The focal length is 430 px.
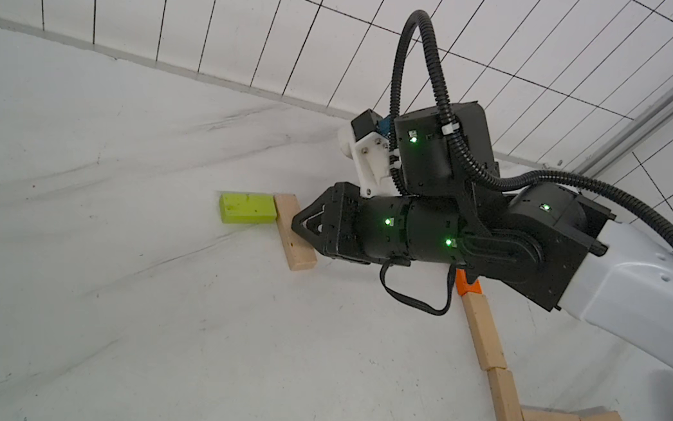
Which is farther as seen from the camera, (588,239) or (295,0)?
(295,0)

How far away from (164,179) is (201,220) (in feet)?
0.20

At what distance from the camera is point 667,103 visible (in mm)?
802

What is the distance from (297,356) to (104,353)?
0.565 feet

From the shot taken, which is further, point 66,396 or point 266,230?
point 266,230

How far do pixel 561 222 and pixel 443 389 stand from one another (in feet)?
0.82

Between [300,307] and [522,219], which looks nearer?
[522,219]

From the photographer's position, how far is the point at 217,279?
0.43 metres

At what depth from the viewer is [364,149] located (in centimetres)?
44.0

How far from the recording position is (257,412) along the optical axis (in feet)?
1.25

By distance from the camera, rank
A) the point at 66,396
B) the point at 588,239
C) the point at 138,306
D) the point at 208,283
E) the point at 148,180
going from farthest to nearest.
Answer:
the point at 148,180
the point at 208,283
the point at 138,306
the point at 66,396
the point at 588,239

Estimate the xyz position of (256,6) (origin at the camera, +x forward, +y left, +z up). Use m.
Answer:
(0.544, 0.103, 0.245)

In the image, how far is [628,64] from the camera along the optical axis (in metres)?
0.73

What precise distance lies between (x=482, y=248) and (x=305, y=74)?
0.40 m

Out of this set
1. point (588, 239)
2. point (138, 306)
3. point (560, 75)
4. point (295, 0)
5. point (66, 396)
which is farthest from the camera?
point (560, 75)

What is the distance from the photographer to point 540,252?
1.001 ft

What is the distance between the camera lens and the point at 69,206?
39.9 cm

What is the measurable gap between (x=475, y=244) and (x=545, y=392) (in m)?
0.32

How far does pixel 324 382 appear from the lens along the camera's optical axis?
0.42 meters

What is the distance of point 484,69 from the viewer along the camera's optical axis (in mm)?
687

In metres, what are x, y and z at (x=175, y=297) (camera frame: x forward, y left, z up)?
(0.401, 0.150, -0.077)

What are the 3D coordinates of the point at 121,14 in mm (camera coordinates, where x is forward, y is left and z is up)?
(520, 267, 229)

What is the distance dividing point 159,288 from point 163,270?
0.02 m
